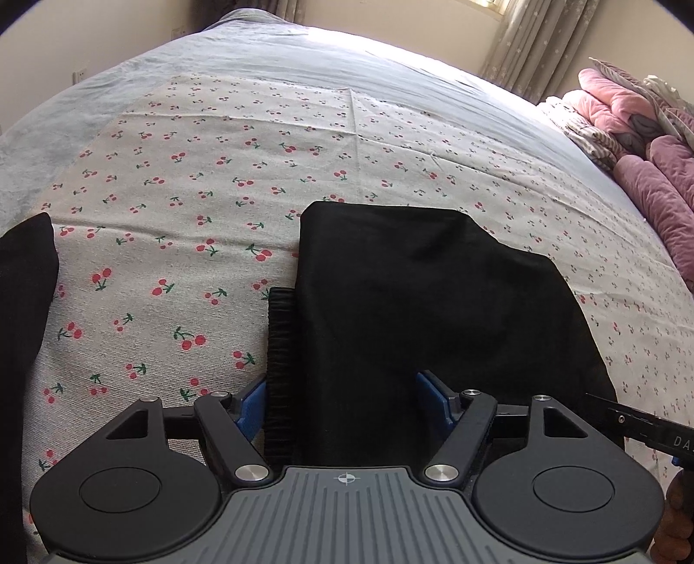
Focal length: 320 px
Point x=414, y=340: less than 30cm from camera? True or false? True
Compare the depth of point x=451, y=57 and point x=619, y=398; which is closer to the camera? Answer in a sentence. I'd say point x=619, y=398.
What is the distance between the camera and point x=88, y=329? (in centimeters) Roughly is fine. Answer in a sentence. It's 14cm away.
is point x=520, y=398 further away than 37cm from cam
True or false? False
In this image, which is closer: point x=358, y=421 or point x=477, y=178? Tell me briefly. Should be point x=358, y=421.
